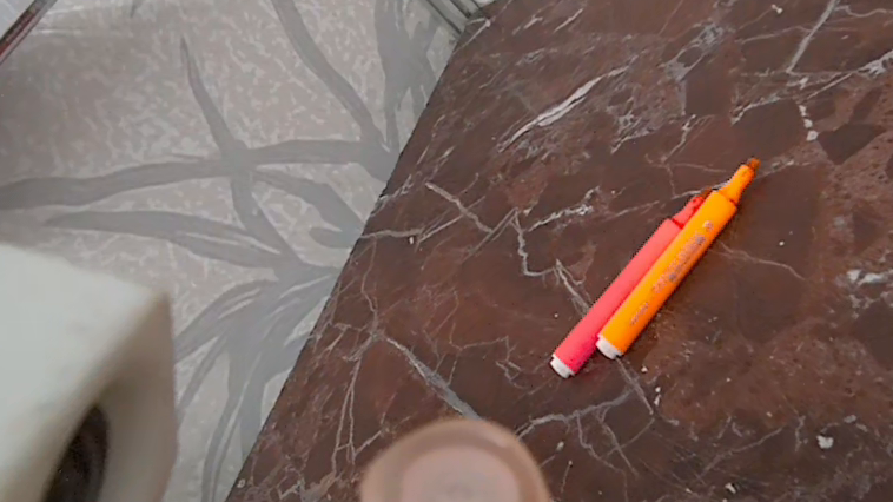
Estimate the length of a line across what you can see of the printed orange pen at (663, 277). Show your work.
Physical size: about 12.4 cm
Edges: (604, 354), (755, 159)
Size in the image = sqrt((755 - 604)^2 + (354 - 159)^2) = 247 px
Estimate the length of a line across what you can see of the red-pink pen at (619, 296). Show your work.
Physical size: about 11.8 cm
Edges: (557, 371), (702, 198)
Size in the image = sqrt((702 - 557)^2 + (371 - 198)^2) = 226 px
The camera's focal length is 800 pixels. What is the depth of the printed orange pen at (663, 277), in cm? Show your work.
Distance = focal length * physical size / size in the image = 800 * 12.4 / 247 = 40.2 cm
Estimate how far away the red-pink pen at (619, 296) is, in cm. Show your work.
Distance = focal length * physical size / size in the image = 800 * 11.8 / 226 = 41.8 cm
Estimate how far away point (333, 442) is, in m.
0.586
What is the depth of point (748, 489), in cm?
32.7
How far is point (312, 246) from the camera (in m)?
0.802
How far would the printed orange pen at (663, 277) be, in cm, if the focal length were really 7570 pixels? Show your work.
Distance = focal length * physical size / size in the image = 7570 * 12.4 / 247 = 380.0 cm
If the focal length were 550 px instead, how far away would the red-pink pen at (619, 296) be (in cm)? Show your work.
Distance = focal length * physical size / size in the image = 550 * 11.8 / 226 = 28.7 cm
